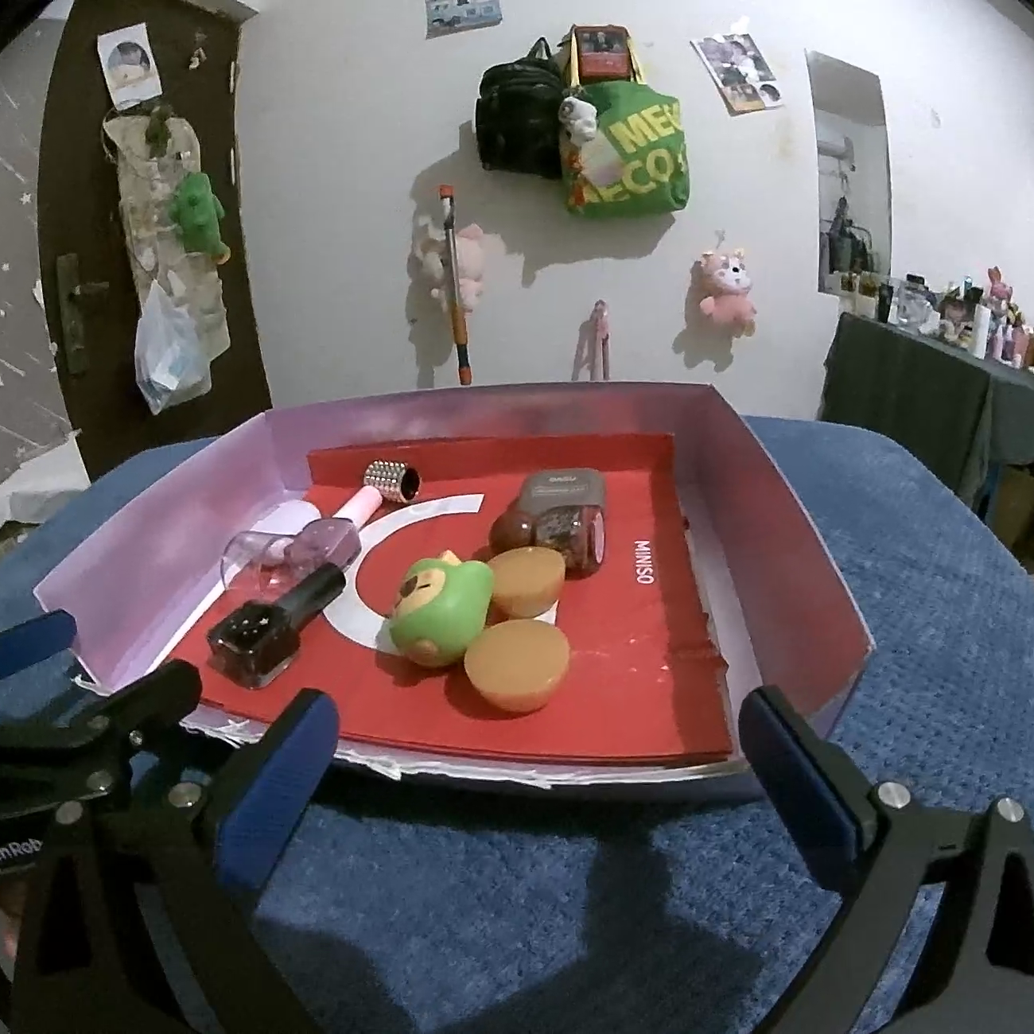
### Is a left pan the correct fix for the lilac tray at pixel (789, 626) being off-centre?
No

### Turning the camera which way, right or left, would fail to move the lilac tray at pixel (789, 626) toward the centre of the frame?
Left

